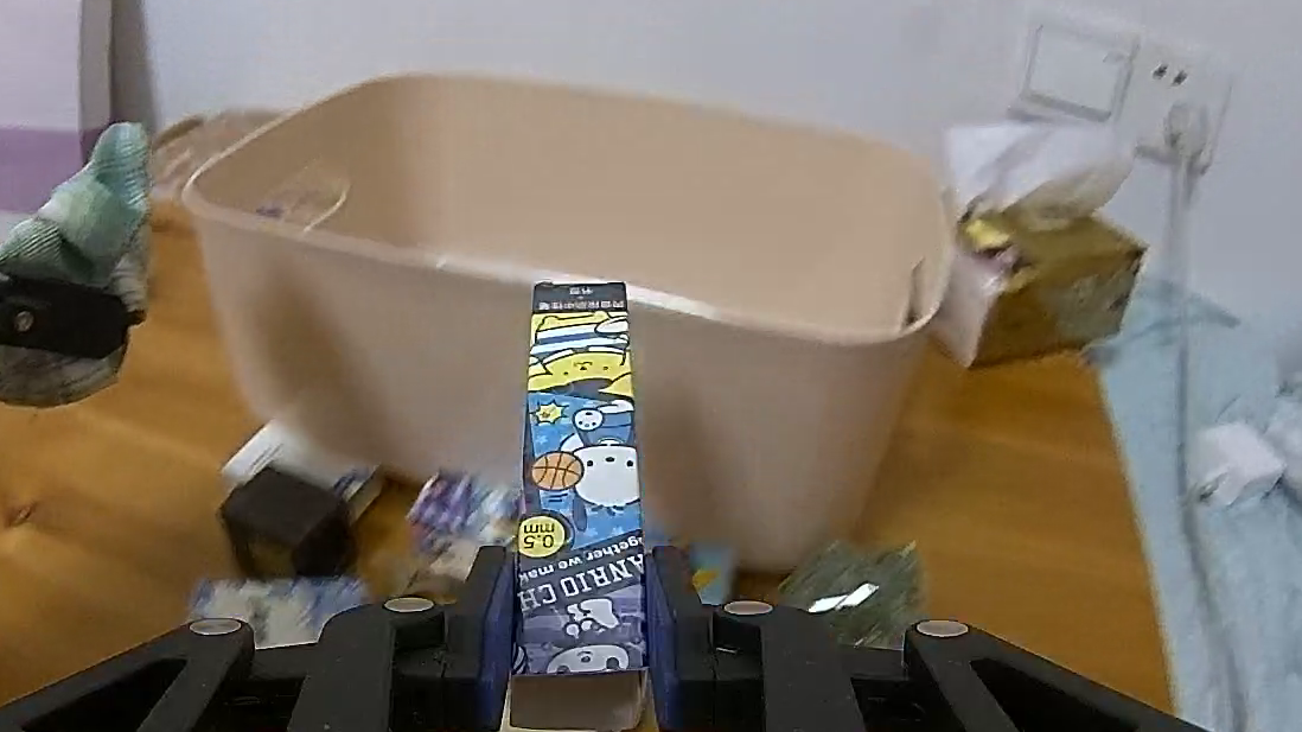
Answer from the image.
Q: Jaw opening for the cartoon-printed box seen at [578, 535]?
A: About 2.0 centimeters
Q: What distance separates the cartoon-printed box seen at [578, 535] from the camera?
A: About 14.4 centimeters
